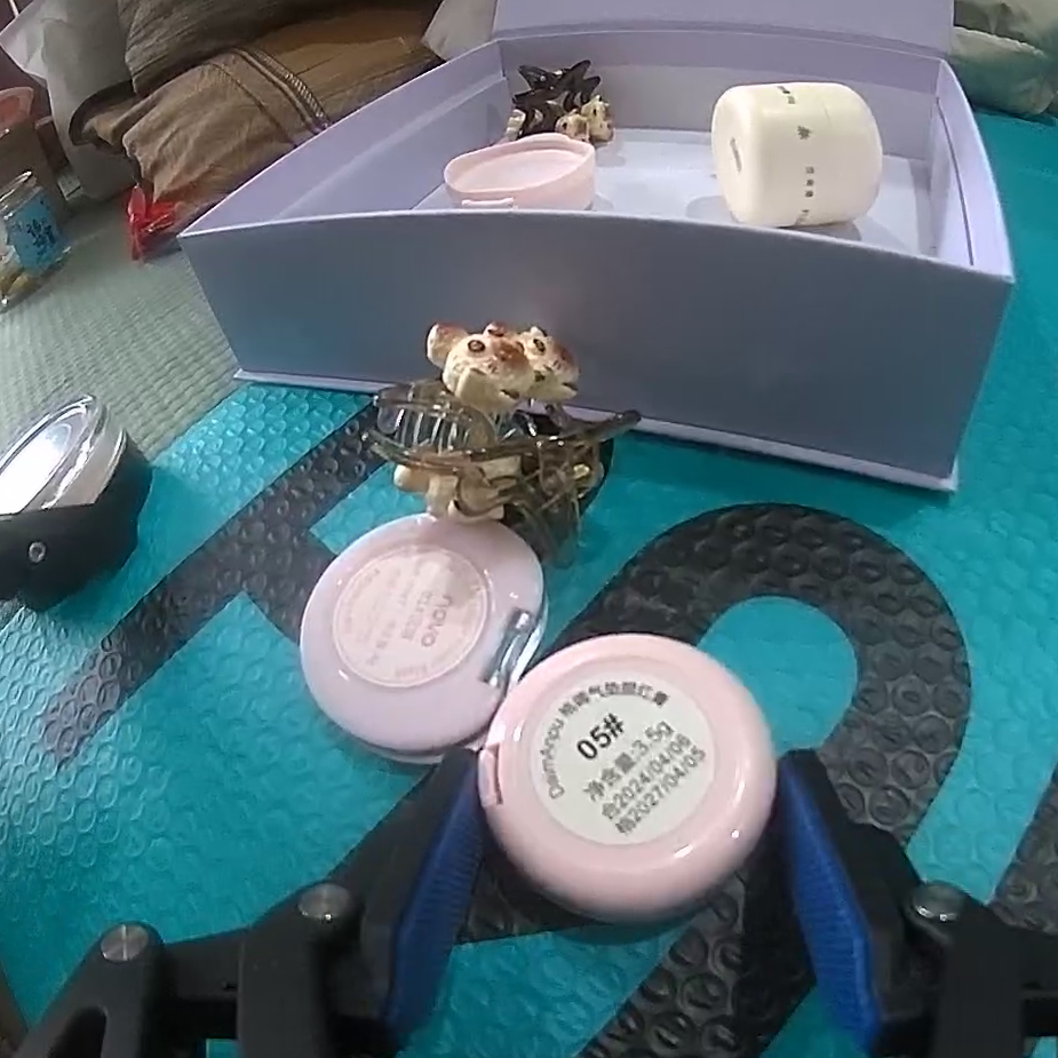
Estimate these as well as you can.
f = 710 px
Given the location of the pink compact seen at (630,757), the move that brings the lilac box seen at (763,355) there in camera terms is 2.8 cm to the left, 7.6 cm down and 3.5 cm back.
Pushing the pink compact to the cream cylinder moves it, in depth from the camera, farther
The pink compact is placed, relative to the cream cylinder, to the left in this shot.
